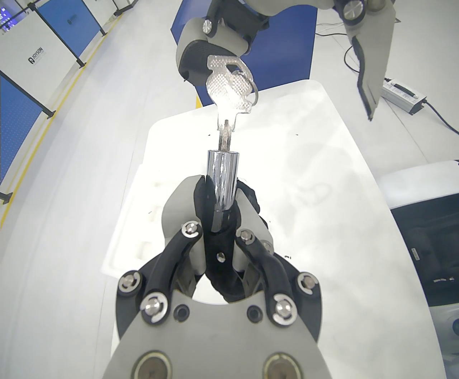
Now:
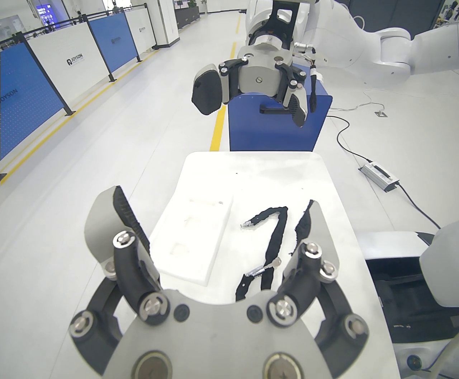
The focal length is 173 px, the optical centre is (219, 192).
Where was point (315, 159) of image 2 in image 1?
[312, 89]
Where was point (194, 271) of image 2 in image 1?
hidden
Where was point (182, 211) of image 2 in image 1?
[147, 199]
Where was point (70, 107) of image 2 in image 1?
[49, 108]
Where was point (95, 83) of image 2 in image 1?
[66, 74]
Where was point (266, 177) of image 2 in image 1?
[248, 130]
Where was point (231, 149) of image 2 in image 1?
[203, 104]
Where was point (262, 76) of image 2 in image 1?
out of view
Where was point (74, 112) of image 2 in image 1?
[54, 112]
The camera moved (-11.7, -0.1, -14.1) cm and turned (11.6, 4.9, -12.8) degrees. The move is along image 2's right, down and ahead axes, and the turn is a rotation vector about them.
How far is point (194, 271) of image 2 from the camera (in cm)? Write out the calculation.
Match in image 1: hidden, so can't triangulate
Depth ≈ 43.3 cm
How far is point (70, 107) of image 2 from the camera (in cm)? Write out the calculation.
Match in image 1: (49, 108)
Lens distortion: too large to triangulate
Depth ≈ 276.2 cm
